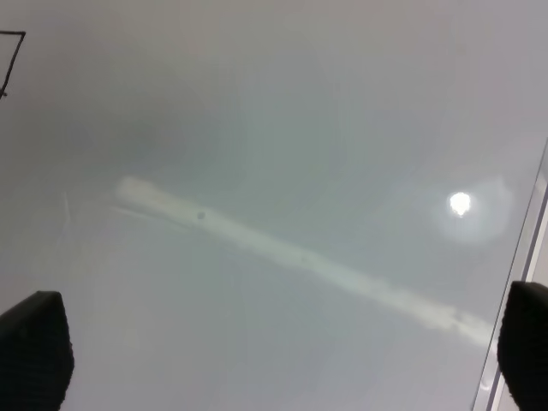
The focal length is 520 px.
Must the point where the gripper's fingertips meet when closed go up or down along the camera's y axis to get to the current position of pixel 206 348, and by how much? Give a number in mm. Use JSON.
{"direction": "down", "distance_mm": 71}

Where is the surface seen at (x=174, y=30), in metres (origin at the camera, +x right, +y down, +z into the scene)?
(-0.080, -0.138, 0.411)

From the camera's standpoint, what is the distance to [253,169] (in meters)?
0.400

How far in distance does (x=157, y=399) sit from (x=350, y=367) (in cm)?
13.8

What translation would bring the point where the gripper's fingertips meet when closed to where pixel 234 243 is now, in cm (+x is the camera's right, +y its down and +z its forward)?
(-3.4, -0.2, 26.9)

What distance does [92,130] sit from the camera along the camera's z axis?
39.8 centimetres

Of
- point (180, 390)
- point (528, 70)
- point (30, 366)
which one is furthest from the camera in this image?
point (528, 70)

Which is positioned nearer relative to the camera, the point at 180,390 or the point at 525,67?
the point at 180,390

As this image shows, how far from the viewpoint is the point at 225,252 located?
15.27 inches

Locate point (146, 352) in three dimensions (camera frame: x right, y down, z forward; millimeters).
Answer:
(-90, 103, 368)

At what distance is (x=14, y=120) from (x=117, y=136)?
0.078 metres

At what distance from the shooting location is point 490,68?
17.30 inches

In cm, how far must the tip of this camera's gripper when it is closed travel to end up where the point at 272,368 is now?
27.1

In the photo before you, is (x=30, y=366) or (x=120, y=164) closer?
(x=30, y=366)

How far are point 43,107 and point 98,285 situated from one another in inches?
5.67

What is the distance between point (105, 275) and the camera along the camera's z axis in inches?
14.74

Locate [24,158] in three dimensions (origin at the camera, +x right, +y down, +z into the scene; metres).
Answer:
(-0.187, -0.035, 0.392)

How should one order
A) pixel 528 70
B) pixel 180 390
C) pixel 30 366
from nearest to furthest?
pixel 30 366
pixel 180 390
pixel 528 70

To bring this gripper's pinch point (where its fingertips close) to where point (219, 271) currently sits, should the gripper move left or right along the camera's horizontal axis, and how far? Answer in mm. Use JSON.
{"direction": "left", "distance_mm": 44}

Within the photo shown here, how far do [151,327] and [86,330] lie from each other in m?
0.043

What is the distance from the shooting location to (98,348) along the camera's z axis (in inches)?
14.37

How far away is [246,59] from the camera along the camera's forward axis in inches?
16.34

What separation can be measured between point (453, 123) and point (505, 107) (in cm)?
4.9

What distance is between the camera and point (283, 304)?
0.386 metres

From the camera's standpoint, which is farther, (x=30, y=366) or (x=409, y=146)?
(x=409, y=146)

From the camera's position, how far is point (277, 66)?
41.7cm

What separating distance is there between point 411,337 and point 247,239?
142 millimetres
